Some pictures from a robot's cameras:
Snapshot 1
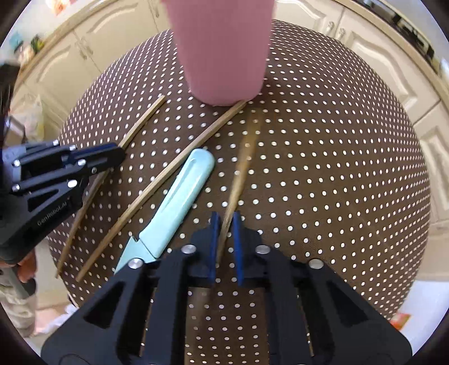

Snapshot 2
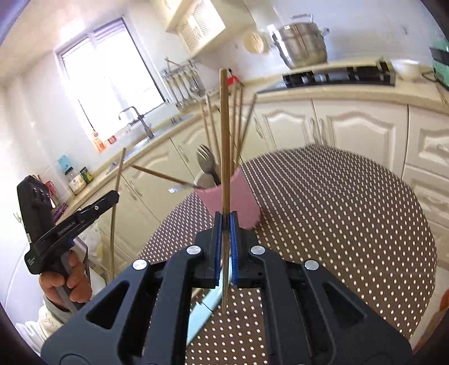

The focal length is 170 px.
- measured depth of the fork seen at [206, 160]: 10.9 inches
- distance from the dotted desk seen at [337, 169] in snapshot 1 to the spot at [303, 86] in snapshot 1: 3.6 inches
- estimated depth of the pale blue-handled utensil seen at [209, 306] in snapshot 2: 7.8 inches
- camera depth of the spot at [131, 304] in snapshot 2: 1.6 inches
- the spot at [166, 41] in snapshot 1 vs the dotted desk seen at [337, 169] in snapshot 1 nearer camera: the dotted desk seen at [337, 169] in snapshot 1
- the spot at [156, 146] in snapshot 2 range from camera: 44.5 inches
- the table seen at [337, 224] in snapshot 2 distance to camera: 8.7 inches
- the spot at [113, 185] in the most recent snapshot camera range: 40.6 inches
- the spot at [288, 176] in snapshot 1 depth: 4.8 inches
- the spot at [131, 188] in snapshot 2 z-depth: 43.4 inches
